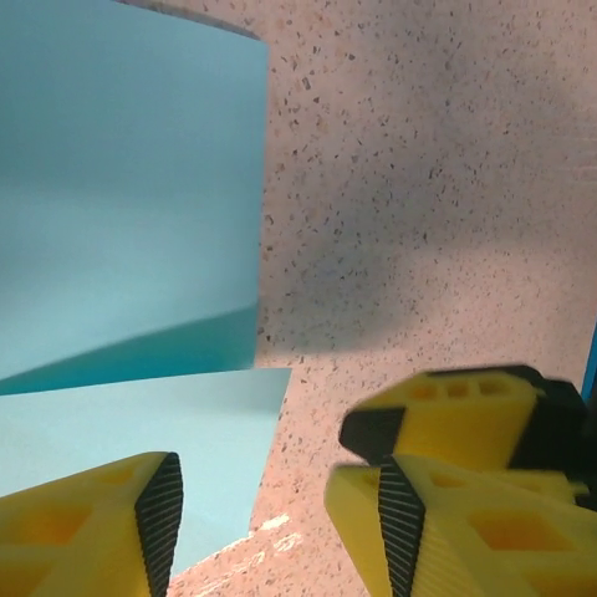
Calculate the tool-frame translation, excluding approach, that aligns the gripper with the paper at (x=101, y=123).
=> left by 5.0 centimetres, up by 5.5 centimetres
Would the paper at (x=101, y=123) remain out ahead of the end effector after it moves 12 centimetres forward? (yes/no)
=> no
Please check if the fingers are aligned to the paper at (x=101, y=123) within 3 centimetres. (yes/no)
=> no
